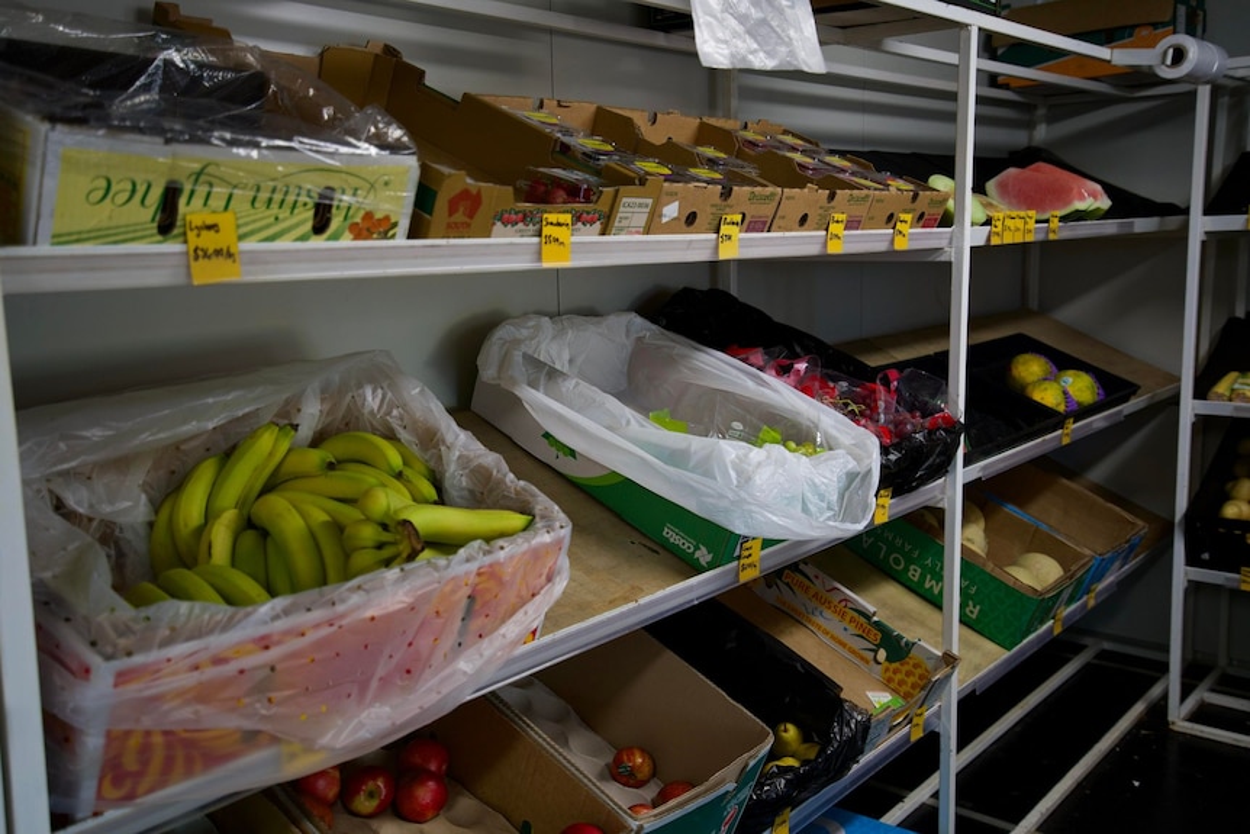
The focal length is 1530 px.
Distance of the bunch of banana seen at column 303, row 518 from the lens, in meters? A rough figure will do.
about 1.5 m
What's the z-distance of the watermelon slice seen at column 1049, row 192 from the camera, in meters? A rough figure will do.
about 2.5 m
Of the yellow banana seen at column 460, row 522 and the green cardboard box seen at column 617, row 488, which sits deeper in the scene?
the green cardboard box
